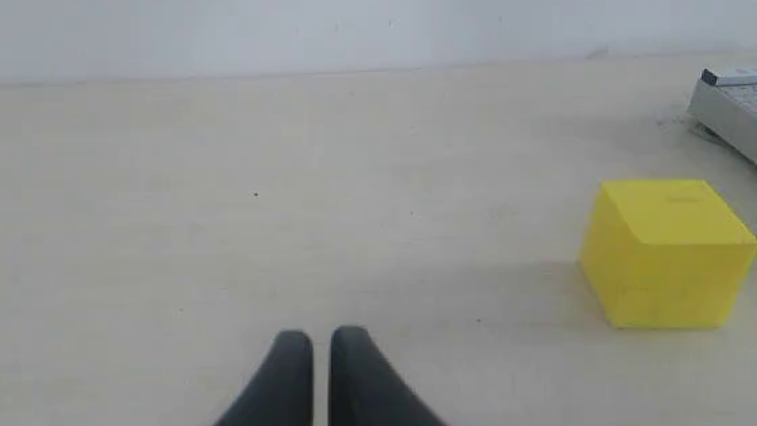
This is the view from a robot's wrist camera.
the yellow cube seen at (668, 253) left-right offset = 7 inches right
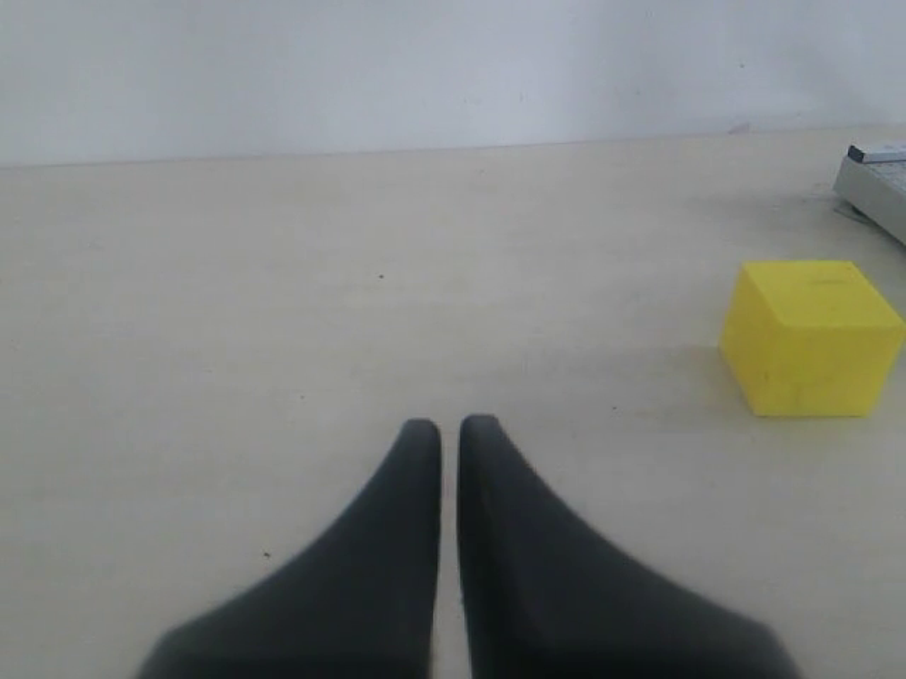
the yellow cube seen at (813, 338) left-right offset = 7 inches right
